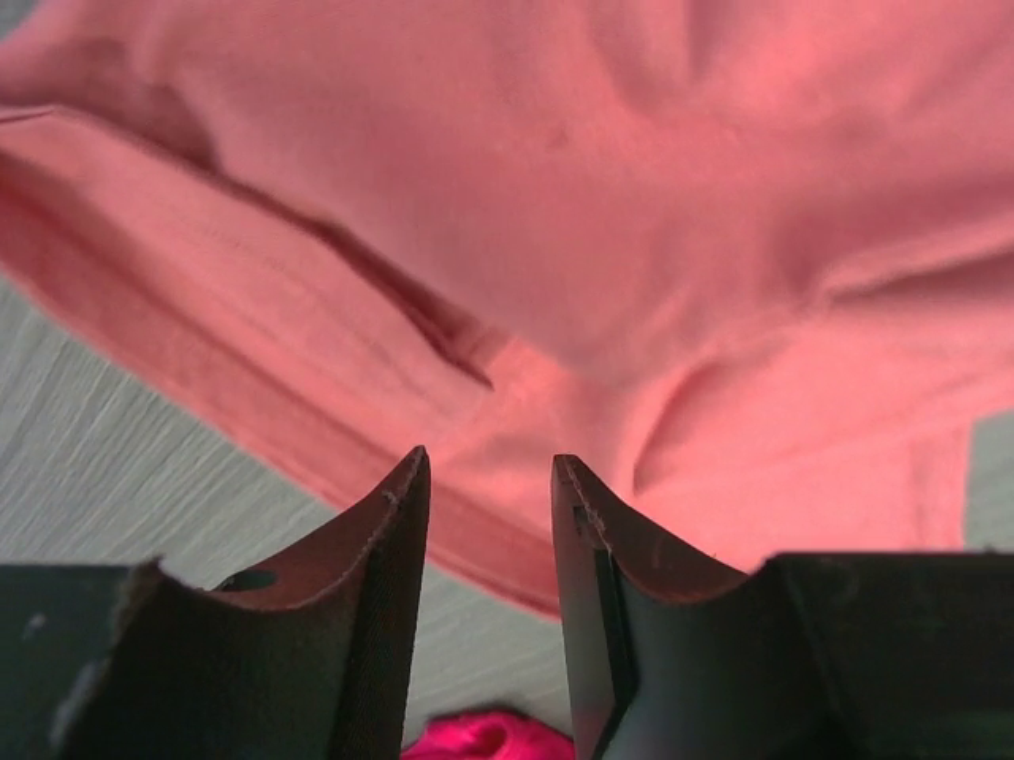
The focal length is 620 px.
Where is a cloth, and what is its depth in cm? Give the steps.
Pixel: (484, 735)
Opposite edges: (423, 736), (561, 736)
Apparent span = 561 - 423 = 138 px
Physical span ~ 7.8 cm
Depth = focal length * physical span / apparent span = 620 * 7.8 / 138 = 35.0 cm
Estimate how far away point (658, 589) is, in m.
0.067
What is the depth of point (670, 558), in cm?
8.3
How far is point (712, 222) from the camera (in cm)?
14.5
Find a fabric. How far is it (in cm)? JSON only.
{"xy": [685, 244], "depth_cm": 14.1}
